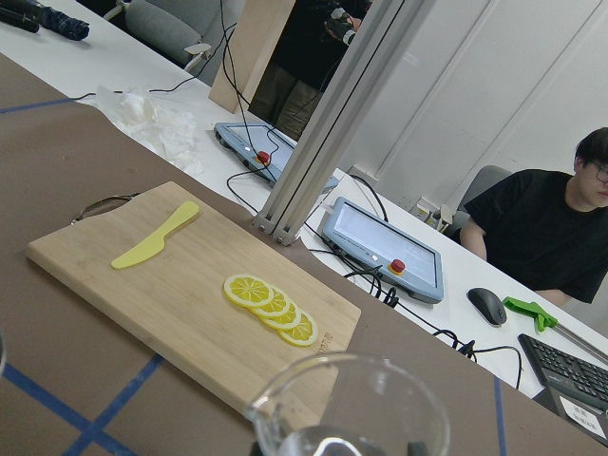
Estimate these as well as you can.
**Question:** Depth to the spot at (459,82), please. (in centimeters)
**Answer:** Somewhere near 225.6 centimeters.

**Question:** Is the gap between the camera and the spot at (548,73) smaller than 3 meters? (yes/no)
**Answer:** yes

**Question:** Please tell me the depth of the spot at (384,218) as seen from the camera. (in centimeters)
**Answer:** Depth: 116.3 centimeters.

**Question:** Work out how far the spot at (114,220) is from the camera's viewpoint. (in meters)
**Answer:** Maybe 0.511 meters.

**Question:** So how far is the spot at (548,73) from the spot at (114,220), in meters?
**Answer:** They're about 2.260 meters apart.

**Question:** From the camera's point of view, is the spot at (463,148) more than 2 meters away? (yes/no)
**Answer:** yes

